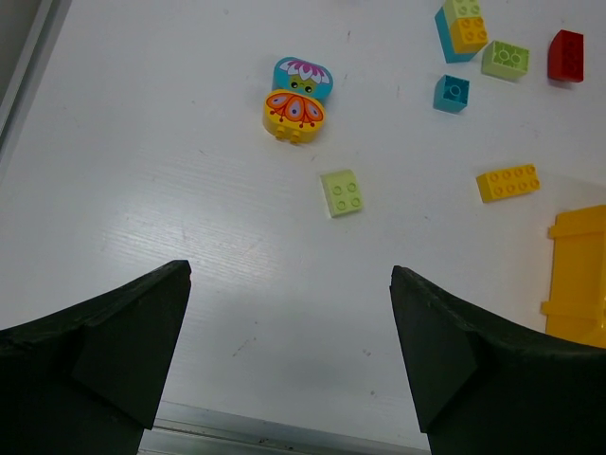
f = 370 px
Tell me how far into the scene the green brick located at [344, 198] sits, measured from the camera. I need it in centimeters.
Estimated at 38.3 centimeters.
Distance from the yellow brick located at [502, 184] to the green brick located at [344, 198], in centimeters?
~18.5 centimeters
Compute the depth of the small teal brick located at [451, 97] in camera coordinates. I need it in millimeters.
Its depth is about 423 millimeters.
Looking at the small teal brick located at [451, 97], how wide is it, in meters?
0.039 meters
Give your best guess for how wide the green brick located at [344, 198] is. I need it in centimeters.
Roughly 3.5 centimeters.
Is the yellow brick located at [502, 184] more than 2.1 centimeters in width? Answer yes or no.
yes
